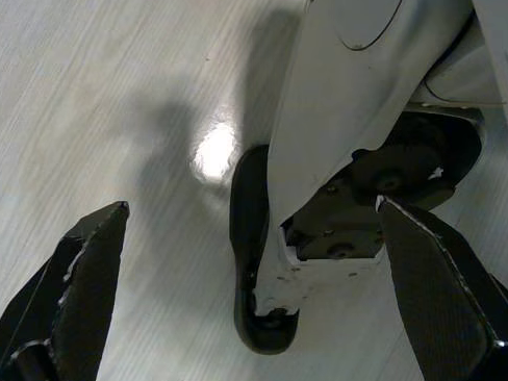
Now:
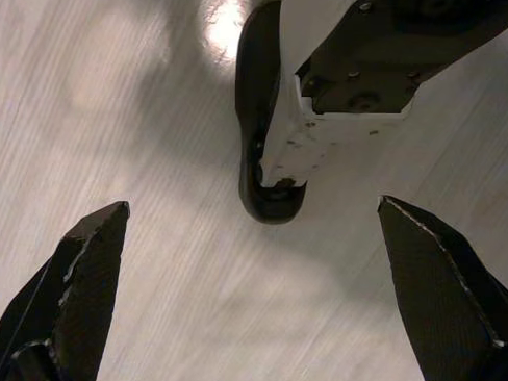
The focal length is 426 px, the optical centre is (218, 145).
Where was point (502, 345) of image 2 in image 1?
on the gripper
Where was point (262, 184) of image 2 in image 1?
[256, 313]
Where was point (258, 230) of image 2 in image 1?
[252, 364]
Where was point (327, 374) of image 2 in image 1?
out of view
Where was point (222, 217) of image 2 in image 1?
[216, 348]
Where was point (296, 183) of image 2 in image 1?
[288, 312]
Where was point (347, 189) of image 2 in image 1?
[338, 320]
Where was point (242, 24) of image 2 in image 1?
[234, 164]
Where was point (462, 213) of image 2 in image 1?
hidden
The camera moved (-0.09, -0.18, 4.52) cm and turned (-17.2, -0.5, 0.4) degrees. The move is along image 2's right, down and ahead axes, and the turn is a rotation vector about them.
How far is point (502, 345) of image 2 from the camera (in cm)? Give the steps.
Same point in image 1: it moves with the camera, so can't triangulate
Depth ≈ 6.5 cm
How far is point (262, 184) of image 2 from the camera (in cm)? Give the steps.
Same point in image 1: (256, 313)
Lens distortion: small
Without the rotation = (256, 313) rotated by (17.2, 0.5, -0.4) degrees = (258, 177)
Disparity in y = 177 − 184 = -7 px, too small to triangulate
Depth ≈ 41.1 cm
